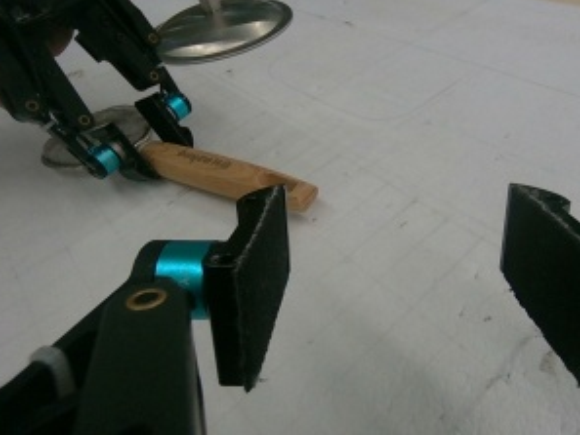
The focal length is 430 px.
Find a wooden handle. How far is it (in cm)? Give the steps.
Location: (211, 172)
Endpoints: (223, 194), (233, 158)
Size in the image = √((233 − 223)² + (194 − 158)²) = 37 px
Real size ≈ 2.0 cm
Depth = focal length × real size / size in the image = 430 × 2.0 / 37 = 23.2 cm
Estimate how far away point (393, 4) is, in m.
0.407
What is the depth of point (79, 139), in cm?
22.1
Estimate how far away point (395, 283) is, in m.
0.180
